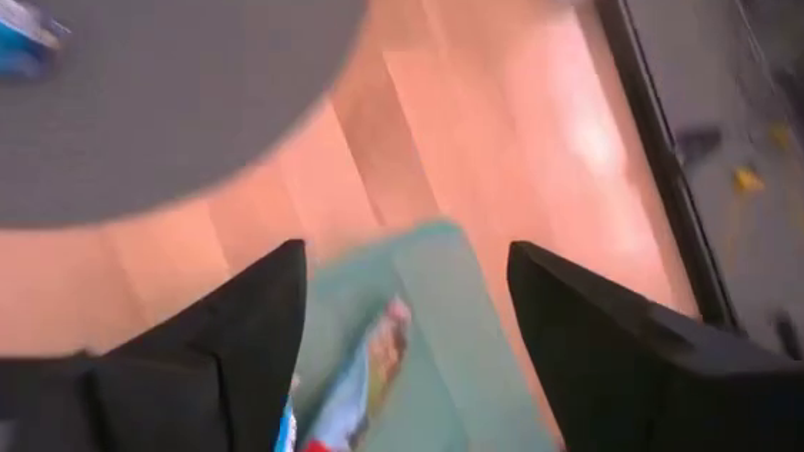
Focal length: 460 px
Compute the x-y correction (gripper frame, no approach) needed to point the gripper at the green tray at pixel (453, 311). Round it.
right 2 inches; down 5 inches
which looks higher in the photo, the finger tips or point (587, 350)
the finger tips
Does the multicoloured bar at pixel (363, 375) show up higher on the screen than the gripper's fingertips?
no
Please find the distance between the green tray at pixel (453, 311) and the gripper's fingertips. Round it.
9 inches
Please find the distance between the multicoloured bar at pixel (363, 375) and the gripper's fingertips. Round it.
7 inches
